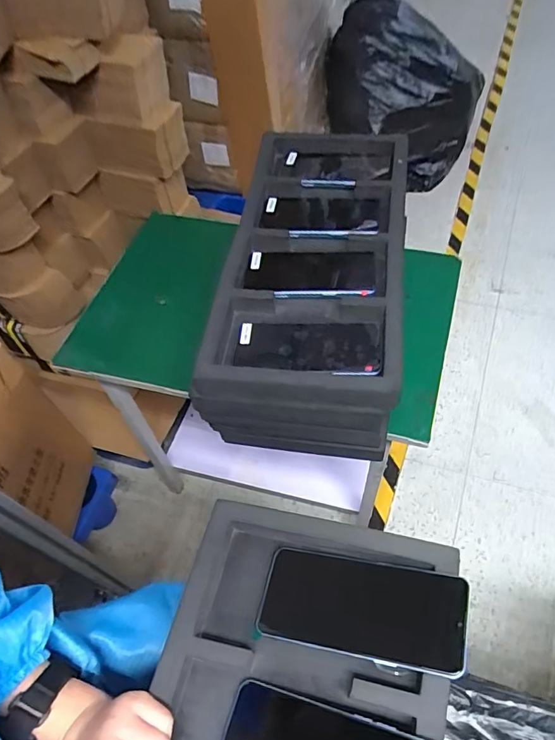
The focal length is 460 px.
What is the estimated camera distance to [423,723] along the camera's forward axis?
276 millimetres

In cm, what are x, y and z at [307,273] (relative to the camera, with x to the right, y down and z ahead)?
(4.0, -10.7, 61.1)

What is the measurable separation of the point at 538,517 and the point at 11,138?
133.4 cm

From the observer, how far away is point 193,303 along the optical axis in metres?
0.824

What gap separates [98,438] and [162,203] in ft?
1.893

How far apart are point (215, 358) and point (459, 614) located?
349mm

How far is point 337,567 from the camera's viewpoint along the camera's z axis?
1.169 feet

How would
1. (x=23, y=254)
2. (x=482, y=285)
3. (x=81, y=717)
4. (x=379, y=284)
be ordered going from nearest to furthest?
(x=81, y=717), (x=379, y=284), (x=23, y=254), (x=482, y=285)

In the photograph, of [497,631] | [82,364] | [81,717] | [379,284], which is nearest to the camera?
[81,717]

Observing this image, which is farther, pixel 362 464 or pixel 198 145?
pixel 198 145

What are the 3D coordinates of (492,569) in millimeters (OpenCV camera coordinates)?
(493, 461, 942)

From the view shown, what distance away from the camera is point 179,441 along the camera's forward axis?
1098mm

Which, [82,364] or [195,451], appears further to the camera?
[195,451]

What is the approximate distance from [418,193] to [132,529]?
1.524 metres

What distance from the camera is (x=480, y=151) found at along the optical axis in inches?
72.47

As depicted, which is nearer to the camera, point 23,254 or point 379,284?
point 379,284

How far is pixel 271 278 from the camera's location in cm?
62.2

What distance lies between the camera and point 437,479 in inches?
43.20

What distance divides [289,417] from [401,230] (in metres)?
0.442

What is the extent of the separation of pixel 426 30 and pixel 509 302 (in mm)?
1052

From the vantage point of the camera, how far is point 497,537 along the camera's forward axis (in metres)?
0.987

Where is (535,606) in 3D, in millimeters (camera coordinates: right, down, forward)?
(571, 523, 884)

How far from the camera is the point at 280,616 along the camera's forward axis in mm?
343
